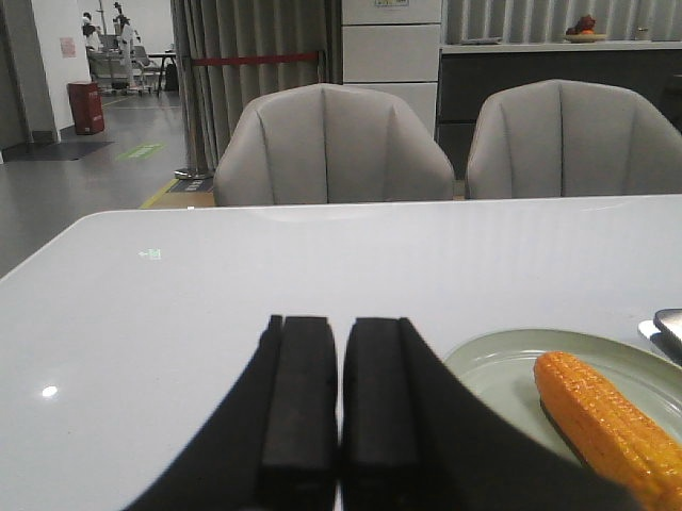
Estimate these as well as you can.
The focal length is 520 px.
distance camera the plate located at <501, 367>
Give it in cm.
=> I'd estimate 42.2 cm.
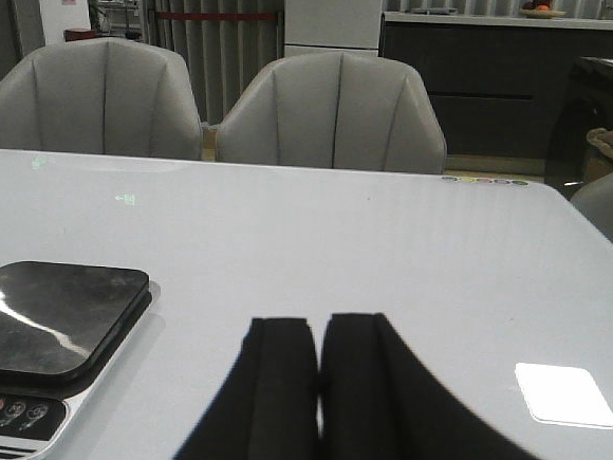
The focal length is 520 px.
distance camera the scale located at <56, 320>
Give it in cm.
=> I'd estimate 39.3 cm.
